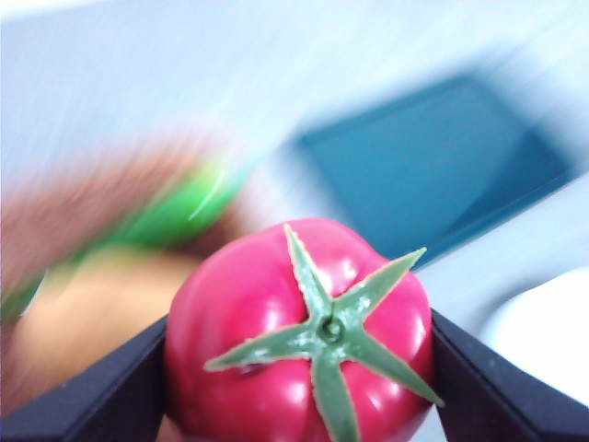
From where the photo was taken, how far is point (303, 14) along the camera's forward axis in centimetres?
46.3

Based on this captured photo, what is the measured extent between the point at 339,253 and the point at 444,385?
0.042m

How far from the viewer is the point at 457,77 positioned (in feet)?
1.444

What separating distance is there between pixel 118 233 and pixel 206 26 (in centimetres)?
27.6

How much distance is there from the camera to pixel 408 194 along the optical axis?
357mm

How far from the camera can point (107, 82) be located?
1.277 ft

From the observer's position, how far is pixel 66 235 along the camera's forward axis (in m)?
0.280

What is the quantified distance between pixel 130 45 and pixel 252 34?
122 millimetres

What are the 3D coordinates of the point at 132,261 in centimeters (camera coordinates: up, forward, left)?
(-2.3, 23.9, 9.7)

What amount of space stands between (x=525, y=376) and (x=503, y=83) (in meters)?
0.435

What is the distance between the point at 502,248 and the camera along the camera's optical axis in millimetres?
345

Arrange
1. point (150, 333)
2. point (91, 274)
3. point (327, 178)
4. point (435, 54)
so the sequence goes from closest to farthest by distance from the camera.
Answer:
point (150, 333), point (91, 274), point (327, 178), point (435, 54)

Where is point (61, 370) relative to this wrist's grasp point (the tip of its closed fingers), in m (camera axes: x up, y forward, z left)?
(-0.045, 0.087, 0.121)

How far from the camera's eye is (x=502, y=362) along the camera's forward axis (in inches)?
3.53

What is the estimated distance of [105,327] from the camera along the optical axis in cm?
21.3

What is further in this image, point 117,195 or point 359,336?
point 117,195

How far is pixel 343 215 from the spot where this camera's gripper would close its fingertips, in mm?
221

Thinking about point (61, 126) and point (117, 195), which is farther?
point (61, 126)

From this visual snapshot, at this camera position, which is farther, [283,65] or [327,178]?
[283,65]

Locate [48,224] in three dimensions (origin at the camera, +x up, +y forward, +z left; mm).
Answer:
(-2, 271, 163)

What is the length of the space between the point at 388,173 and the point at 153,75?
0.241 m

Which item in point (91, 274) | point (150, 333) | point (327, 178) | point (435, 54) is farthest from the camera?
point (435, 54)

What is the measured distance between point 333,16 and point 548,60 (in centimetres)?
24.6

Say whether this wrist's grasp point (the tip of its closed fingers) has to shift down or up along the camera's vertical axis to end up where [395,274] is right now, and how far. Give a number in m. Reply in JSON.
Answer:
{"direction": "up", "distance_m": 0.017}

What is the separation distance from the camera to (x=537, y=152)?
398mm

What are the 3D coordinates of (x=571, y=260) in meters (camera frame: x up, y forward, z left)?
(-0.032, 0.347, -0.222)

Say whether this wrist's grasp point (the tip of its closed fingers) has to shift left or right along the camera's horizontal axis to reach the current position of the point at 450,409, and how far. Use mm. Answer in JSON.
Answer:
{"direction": "right", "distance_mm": 34}
